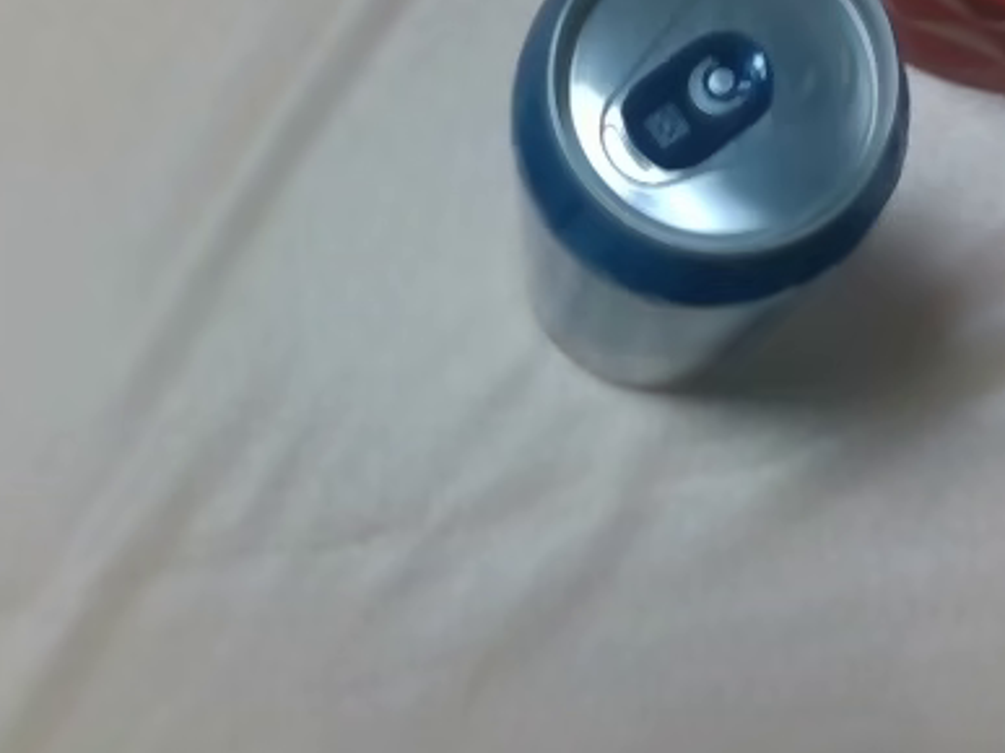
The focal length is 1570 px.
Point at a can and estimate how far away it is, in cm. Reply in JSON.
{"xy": [712, 146], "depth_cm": 24.6}
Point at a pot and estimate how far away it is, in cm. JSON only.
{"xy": [1001, 27], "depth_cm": 36.9}
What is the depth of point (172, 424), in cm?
40.5
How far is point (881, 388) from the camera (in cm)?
40.7
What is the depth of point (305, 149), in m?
0.414
